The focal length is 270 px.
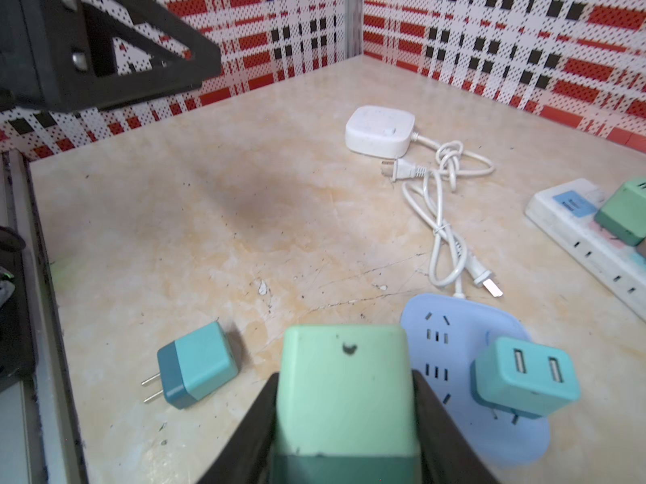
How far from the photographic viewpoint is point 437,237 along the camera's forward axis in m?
0.286

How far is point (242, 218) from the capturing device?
13.29 inches

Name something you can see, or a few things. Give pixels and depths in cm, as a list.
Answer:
- mint green plug (342, 418): 7.7 cm
- seated teal plug (526, 378): 14.0 cm

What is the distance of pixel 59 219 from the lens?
0.350 metres

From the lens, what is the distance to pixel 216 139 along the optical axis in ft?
1.501

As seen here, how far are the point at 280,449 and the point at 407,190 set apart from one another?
0.303 metres

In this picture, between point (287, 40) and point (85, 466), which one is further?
point (287, 40)

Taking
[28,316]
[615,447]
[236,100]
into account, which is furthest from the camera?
[236,100]

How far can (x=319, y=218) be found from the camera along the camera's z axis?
0.330m

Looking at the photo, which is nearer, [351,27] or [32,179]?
[32,179]

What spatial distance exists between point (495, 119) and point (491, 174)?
16.8cm

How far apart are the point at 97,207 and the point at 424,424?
1.427 ft

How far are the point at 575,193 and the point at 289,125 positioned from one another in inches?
16.38

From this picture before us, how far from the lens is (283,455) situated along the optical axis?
0.073 metres

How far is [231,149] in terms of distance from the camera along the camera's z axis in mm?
437

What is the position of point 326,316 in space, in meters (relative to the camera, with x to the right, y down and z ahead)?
(0.004, 0.064, 0.250)

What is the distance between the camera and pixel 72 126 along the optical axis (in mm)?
480

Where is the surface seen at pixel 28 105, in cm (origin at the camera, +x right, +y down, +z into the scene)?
(-13.4, -5.8, 13.1)
